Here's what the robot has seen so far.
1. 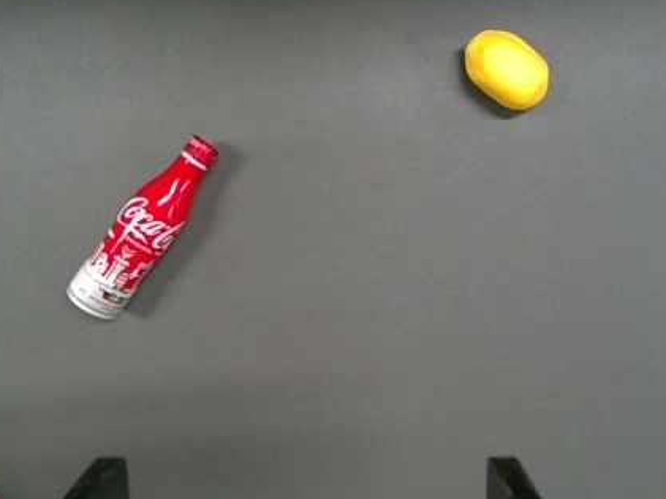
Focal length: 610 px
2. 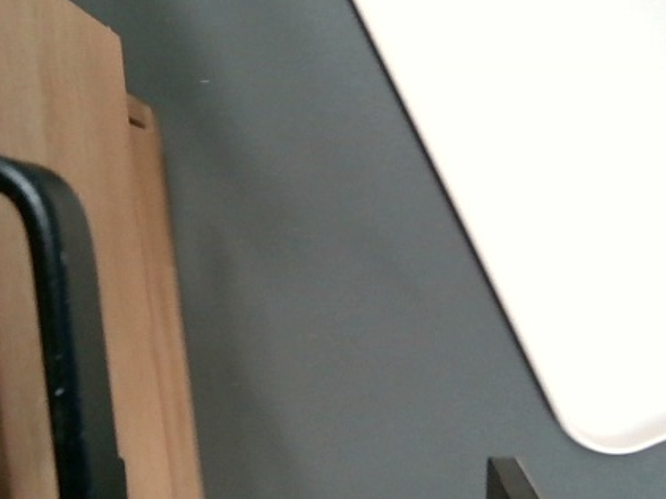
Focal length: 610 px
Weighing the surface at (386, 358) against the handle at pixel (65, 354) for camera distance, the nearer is the handle at pixel (65, 354).
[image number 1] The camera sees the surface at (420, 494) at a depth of 61.2 cm.
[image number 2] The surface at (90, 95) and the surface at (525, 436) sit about 31.0 cm from each other.
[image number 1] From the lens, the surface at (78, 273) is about 56.8 cm away.
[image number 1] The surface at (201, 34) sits 57.0 cm from the camera.
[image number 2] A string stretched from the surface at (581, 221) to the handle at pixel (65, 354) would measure 32.5 cm.
